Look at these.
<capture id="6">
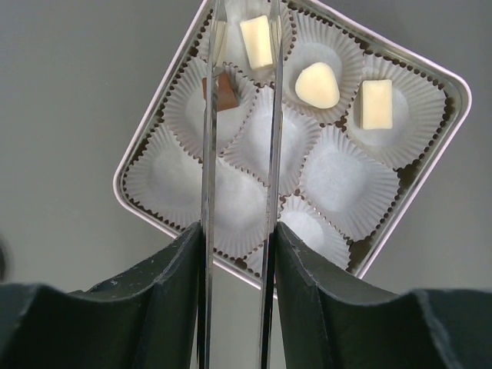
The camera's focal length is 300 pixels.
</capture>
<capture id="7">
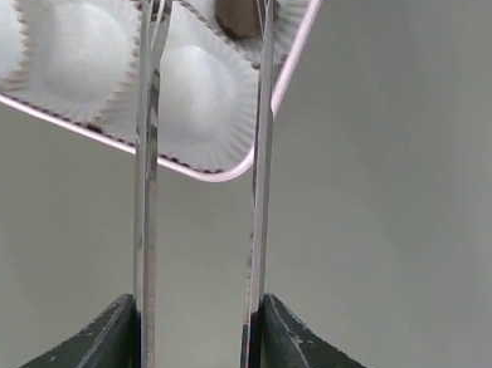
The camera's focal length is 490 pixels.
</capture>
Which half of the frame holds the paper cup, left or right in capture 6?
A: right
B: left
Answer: A: right
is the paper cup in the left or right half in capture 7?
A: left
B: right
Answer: A: left
